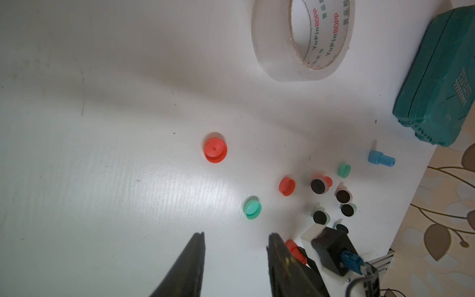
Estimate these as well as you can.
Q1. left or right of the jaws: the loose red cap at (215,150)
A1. Left

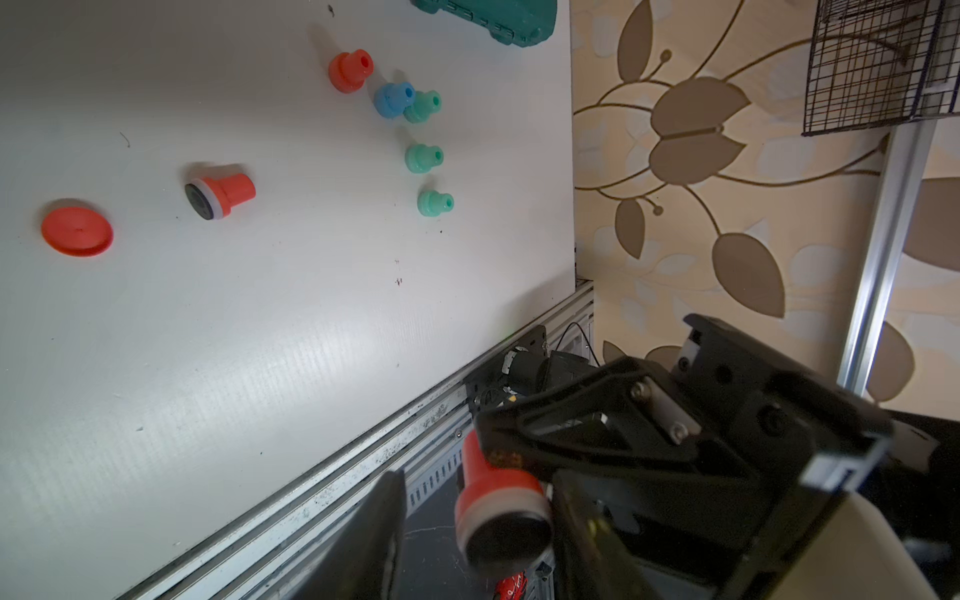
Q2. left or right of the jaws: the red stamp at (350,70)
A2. Left

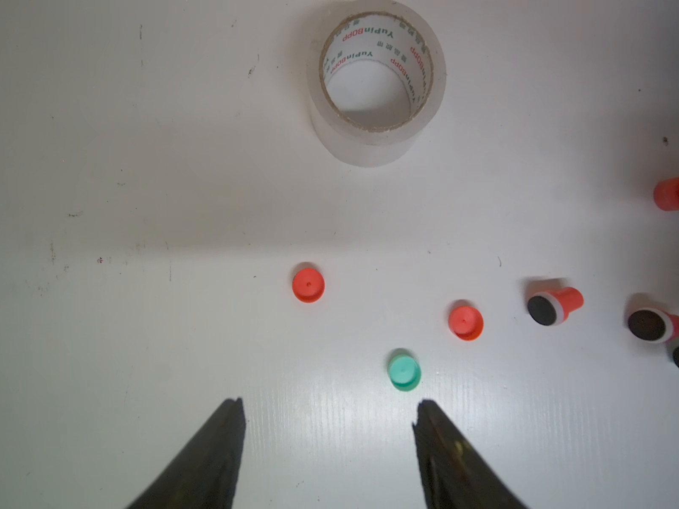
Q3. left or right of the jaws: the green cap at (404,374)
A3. Right

